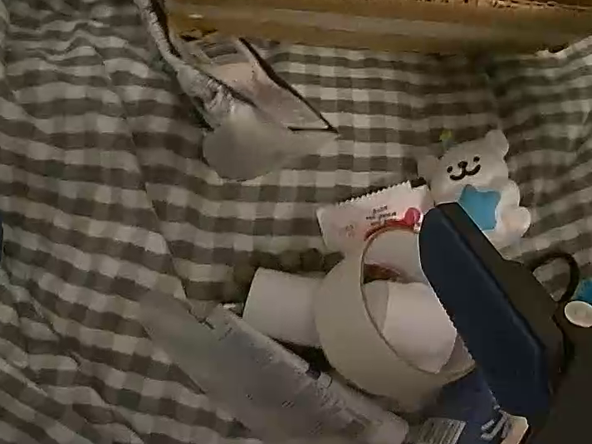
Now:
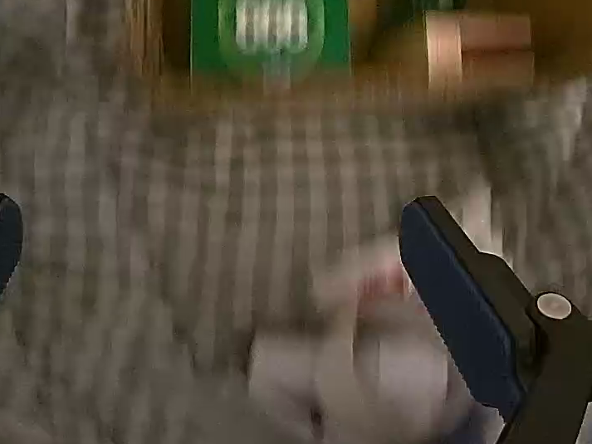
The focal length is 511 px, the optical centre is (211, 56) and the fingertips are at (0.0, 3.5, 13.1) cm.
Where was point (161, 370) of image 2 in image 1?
[149, 303]
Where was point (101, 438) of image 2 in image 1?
[79, 372]
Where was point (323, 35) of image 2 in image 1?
out of view
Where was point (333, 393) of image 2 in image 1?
[333, 343]
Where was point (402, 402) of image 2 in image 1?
[406, 353]
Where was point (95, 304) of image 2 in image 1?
[86, 228]
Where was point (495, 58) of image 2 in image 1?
[517, 0]
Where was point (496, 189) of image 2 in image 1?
[512, 142]
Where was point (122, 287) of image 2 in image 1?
[115, 210]
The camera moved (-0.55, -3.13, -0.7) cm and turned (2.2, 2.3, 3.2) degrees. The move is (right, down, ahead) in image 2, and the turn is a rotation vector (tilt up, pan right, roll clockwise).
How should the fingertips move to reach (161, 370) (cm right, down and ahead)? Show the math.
In image 1: (149, 303)
Lens distortion: too large to triangulate
Depth ~ 21.7 cm
Right of the camera ~ -2.5 cm
Down from the camera ~ 15.5 cm
From the fingertips = (right, down, depth) - fingertips = (-2.5, 15.5, 21.7) - (0.0, 3.5, 13.1) = (-2.5, 12.0, 8.6) cm
Would the fingertips close on that exact spot? no
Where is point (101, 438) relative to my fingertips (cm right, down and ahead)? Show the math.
In image 1: (79, 372)
Lens distortion: too large to triangulate
Depth ~ 19.6 cm
Right of the camera ~ -5.4 cm
Down from the camera ~ 18.9 cm
From the fingertips = (right, down, depth) - fingertips = (-5.4, 18.9, 19.6) - (0.0, 3.5, 13.1) = (-5.4, 15.4, 6.5) cm
Would the fingertips close on that exact spot? no
